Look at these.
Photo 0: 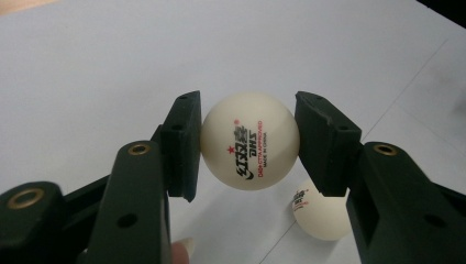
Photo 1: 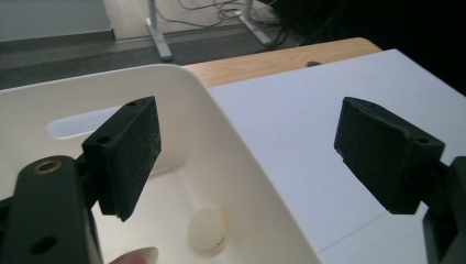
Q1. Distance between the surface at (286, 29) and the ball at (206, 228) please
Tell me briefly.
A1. I'd say 214.0 cm.

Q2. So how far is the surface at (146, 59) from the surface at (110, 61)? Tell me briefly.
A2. I'd say 21.3 cm.

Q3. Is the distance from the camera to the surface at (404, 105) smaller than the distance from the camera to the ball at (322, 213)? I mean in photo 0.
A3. no

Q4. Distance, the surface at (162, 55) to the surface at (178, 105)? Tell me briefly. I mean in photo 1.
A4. ~145.8 cm

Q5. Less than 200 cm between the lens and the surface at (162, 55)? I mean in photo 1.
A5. yes

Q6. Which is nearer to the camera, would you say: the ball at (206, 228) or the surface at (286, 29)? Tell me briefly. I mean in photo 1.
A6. The ball at (206, 228) sits closer.

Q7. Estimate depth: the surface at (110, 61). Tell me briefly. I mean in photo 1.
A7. That's 150.7 cm.

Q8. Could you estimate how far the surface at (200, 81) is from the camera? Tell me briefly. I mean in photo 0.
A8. 21.8 cm.

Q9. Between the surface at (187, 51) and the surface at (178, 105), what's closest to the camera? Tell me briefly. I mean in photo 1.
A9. The nearer one is the surface at (178, 105).

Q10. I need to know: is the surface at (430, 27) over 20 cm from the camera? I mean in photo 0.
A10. yes

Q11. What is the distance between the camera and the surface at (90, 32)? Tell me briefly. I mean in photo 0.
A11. Looks like 22.6 cm.

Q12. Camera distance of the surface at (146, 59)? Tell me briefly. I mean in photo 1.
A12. 156.8 cm or so.

